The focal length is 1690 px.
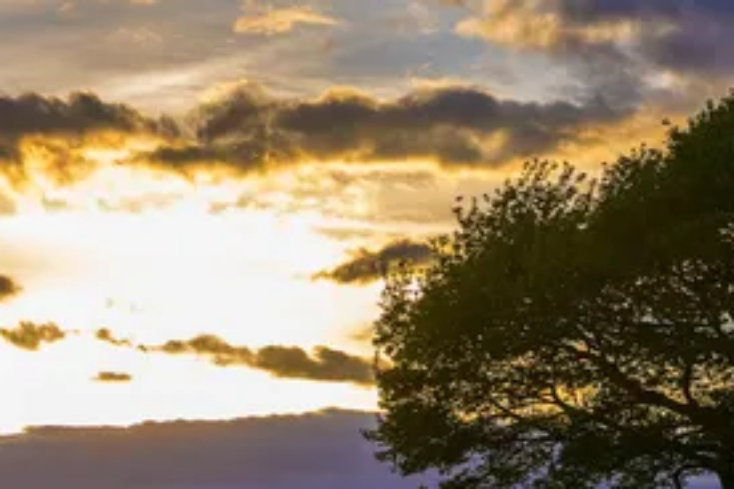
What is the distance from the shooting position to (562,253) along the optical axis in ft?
183

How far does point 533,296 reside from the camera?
56892mm

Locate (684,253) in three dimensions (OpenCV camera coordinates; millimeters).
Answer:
(10335, 307, 54246)

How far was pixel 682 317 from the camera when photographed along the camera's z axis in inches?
2196

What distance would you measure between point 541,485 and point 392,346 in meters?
7.45

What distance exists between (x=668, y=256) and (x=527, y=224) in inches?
246

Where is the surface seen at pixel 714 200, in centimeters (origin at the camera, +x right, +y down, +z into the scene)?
(1130, -143, 5421)

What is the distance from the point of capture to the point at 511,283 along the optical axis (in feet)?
188

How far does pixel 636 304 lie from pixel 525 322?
390 centimetres

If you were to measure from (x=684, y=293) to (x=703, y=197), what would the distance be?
336 cm

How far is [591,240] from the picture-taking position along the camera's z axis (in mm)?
55579

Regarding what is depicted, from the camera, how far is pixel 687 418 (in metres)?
57.8

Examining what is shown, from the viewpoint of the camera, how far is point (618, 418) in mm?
58694

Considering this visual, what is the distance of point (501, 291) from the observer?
57.1 metres

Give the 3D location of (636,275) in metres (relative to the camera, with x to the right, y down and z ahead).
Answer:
(8.95, 1.02, 55.45)

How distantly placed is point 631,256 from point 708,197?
3.20 metres

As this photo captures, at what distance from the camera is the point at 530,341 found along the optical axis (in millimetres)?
58061

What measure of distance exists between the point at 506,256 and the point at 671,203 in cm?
626
